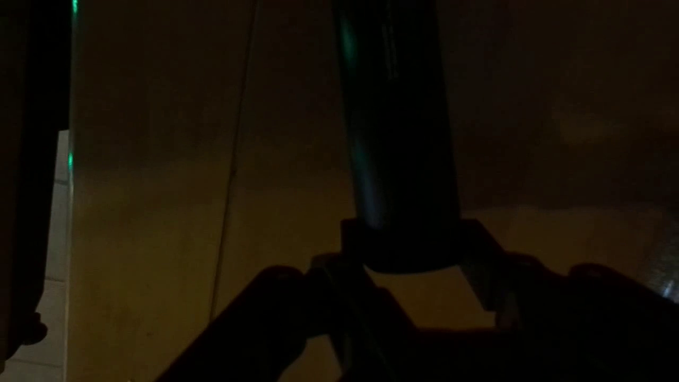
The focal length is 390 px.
### From the camera's point of view, how much farther is pixel (428, 293) than the remote near (398, 133)?
7.3 cm

### What's the camera-distance offset of pixel (200, 310) beyond pixel (541, 35)?
3.8 cm

### What distance is pixel (558, 17) from the camera at?
18.0 cm

### Calculate the distance from pixel (200, 310) to the remote near (398, 133).
15.3 cm

